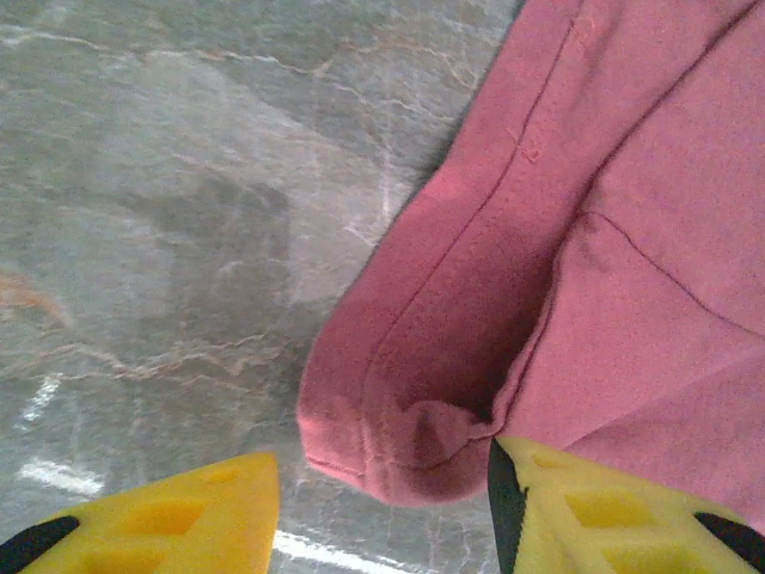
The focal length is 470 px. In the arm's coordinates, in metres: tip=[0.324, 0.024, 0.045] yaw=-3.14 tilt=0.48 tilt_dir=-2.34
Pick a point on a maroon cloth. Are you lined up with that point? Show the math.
Maroon cloth: pixel (564, 295)
Going straight down, the gripper lands at: (344, 411)
Error right in the picture ≈ 0.065 m
Error up in the picture ≈ 0.027 m
Picture right, in the arm's axes = (cos(yaw), sin(yaw)) = (cos(-3.14), sin(-3.14)) = (-1.000, -0.002)
Picture up, in the arm's axes = (-sin(yaw), cos(yaw)) = (0.002, -1.000)
Move = error right × picture right + error up × picture up = 0.065 × (-1.000, -0.002) + 0.027 × (0.002, -1.000) = (-0.065, -0.027) m
New position = tip + move = (0.324, 0.024) + (-0.065, -0.027) = (0.259, -0.003) m
Distance to move = √((-0.065)² + (-0.027)²) = 0.070 m
Lined up (within 0.02 m)? 0.070 ≥ 0.02, so no
